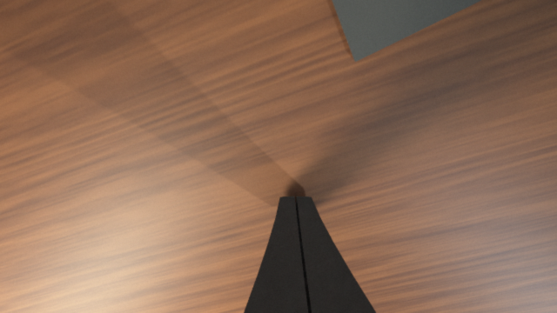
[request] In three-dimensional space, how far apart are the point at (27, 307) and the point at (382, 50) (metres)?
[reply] 0.258 m
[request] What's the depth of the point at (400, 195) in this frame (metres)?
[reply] 0.141 m
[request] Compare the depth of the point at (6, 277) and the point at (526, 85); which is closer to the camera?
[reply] The point at (526, 85)
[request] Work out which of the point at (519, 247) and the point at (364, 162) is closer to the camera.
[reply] The point at (364, 162)
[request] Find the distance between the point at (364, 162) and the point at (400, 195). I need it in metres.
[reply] 0.027 m
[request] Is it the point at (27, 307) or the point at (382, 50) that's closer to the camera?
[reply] The point at (382, 50)
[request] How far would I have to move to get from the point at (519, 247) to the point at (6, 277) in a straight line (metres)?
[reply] 0.294 m
